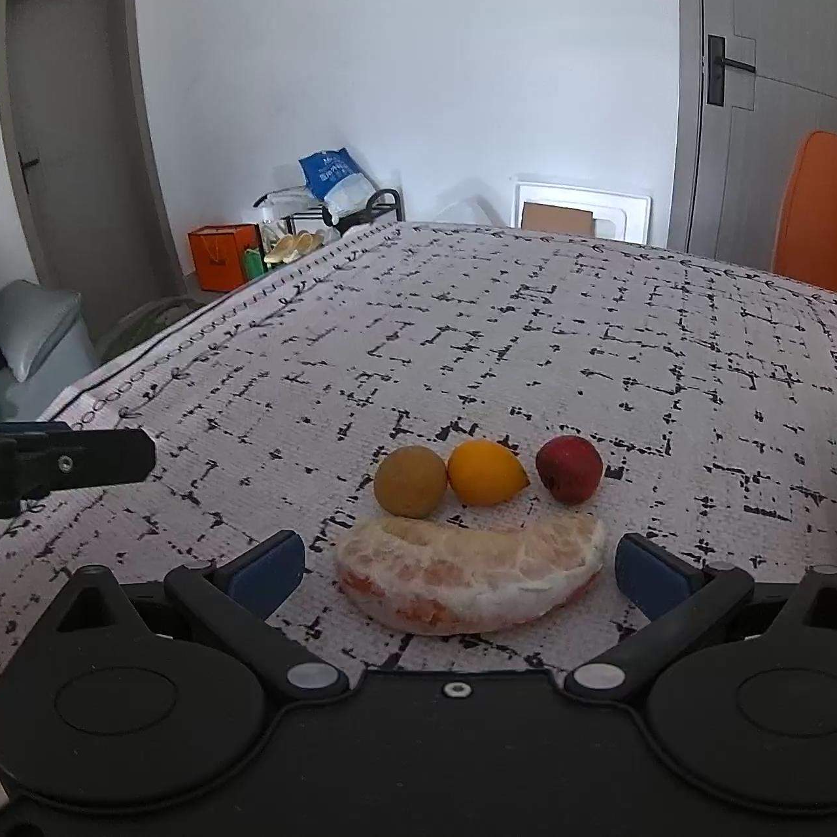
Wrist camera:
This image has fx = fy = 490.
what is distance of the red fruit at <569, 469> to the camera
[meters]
0.165 meters

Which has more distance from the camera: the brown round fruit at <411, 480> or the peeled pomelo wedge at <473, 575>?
the brown round fruit

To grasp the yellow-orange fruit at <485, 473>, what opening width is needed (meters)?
0.025 meters

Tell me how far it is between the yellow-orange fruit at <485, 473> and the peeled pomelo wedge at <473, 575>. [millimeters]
44 millimeters

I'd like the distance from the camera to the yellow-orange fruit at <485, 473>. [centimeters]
16.7 centimeters

